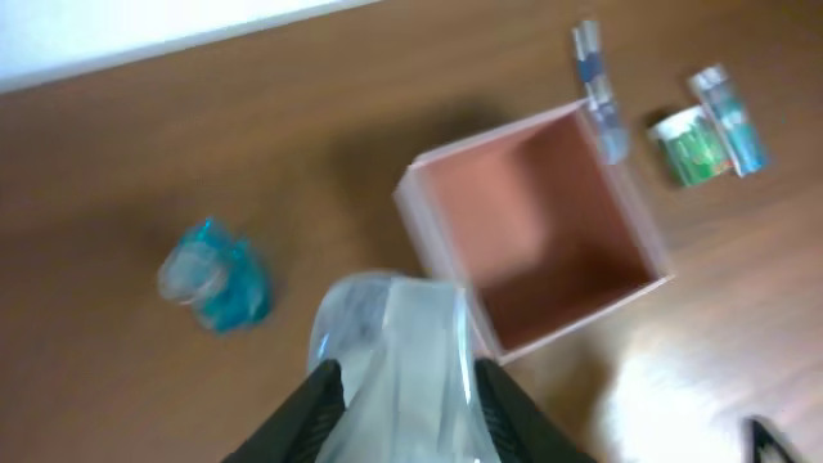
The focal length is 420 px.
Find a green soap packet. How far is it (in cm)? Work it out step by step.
Position in the image: (684, 134)
Opposite edges: (672, 116), (708, 179)
Size in the image = √((708 − 672)² + (179 − 116)²) = 73 px
Real size ≈ 8.8 cm
Depth = focal length × real size / size in the image = 420 × 8.8 / 73 = 50.6 cm
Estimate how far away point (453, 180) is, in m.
0.476
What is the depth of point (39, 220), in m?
0.398
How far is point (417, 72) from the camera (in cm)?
49.7
